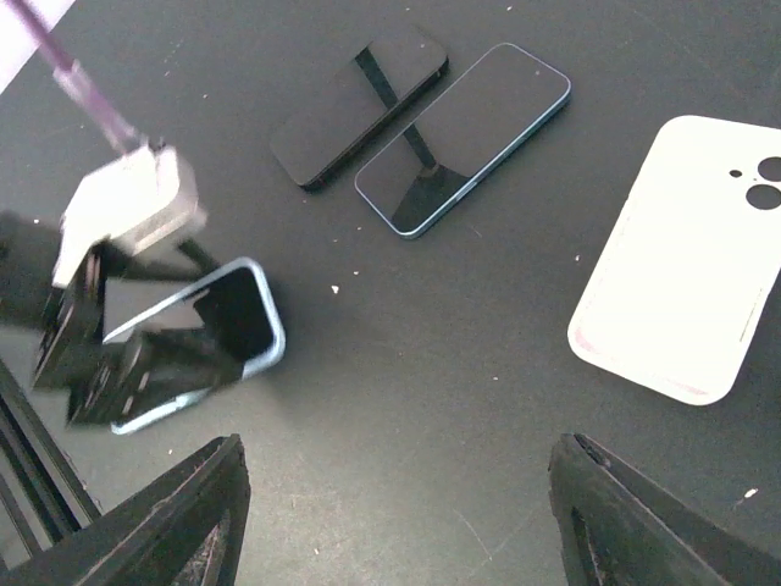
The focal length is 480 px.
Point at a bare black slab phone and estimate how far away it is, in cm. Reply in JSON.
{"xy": [399, 64], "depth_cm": 36.4}
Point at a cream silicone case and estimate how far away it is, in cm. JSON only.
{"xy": [665, 318], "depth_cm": 24.1}
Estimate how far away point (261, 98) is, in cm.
41.8
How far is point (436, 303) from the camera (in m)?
0.294
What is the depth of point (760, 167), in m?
0.250
